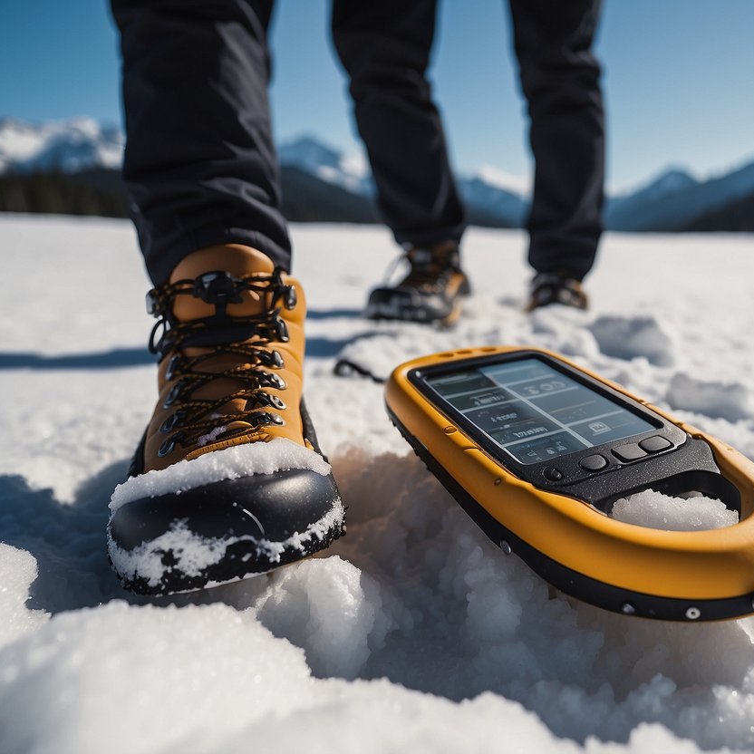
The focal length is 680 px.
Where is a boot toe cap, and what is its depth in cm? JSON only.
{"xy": [224, 530], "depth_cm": 28.1}
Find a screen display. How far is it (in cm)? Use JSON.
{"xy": [534, 410], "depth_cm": 38.8}
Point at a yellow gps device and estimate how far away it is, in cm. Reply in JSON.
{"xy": [580, 468], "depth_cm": 31.6}
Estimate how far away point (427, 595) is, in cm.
31.9
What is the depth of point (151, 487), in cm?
29.2
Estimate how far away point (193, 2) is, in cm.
42.5
